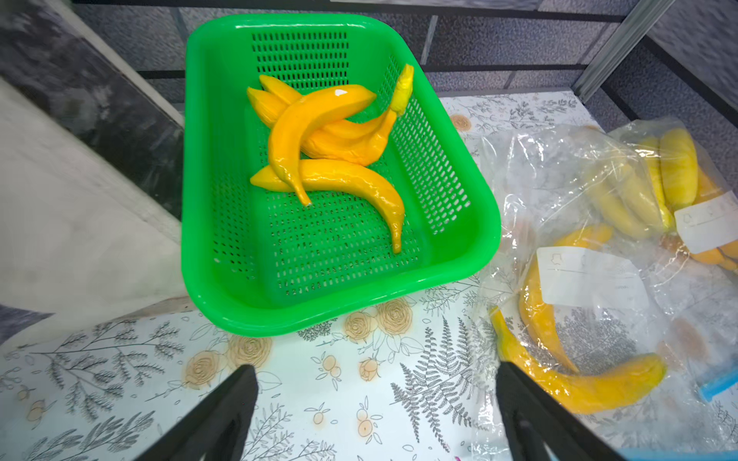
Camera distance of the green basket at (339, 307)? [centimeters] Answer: Somewhere near 19 centimeters.
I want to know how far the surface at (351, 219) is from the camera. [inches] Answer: 13 inches or so.
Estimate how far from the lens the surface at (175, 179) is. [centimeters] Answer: Roughly 24 centimeters.
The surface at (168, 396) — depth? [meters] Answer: The depth is 0.22 meters.
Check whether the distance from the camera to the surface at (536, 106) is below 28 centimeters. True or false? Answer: false
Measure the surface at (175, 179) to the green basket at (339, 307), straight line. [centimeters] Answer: Around 19 centimeters, point to point.
